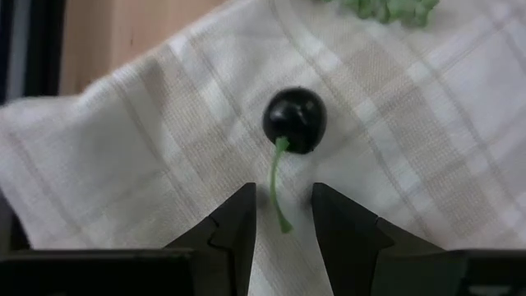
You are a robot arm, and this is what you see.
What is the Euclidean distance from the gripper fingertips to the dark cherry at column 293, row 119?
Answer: 3.3 cm.
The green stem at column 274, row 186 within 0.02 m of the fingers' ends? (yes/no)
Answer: Yes.
